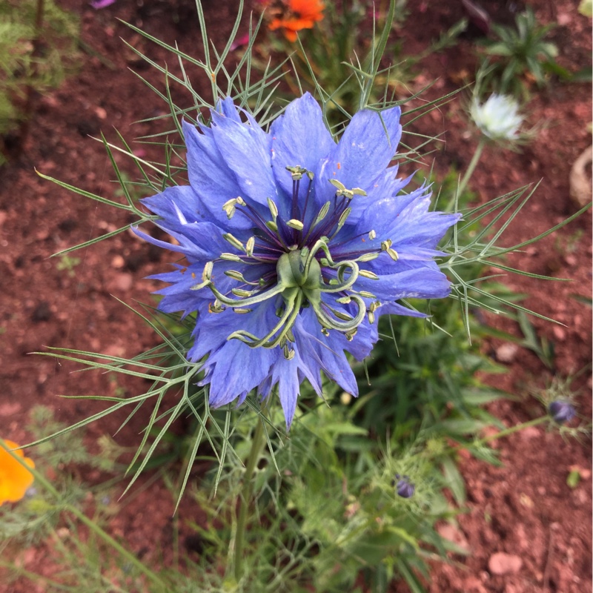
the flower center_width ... 27 mm
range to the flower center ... 100 mm
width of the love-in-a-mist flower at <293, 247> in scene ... 45 mm
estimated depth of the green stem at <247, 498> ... 133 mm
